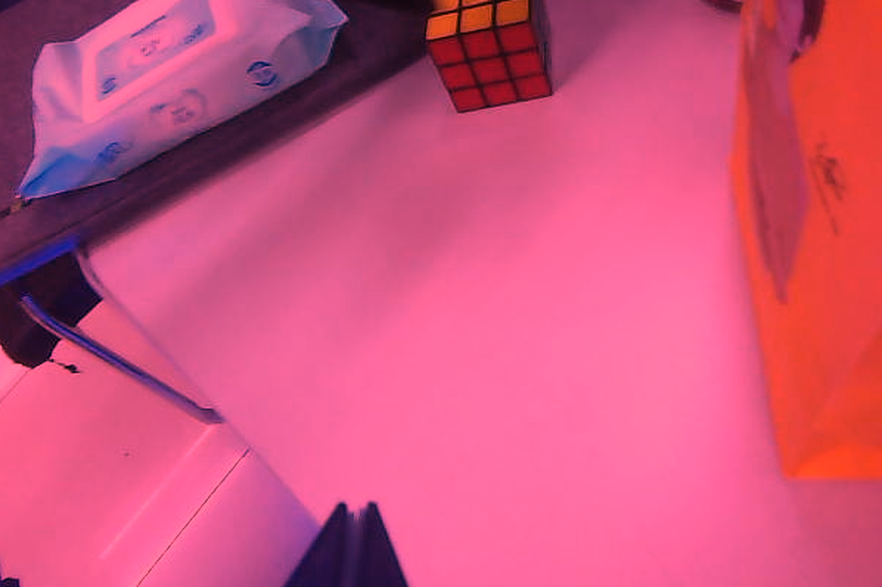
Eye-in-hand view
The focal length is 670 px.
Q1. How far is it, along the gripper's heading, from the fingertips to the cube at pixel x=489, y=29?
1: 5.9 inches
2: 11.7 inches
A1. 2: 11.7 inches

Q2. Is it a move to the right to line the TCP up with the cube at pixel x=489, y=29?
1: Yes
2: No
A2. 1: Yes

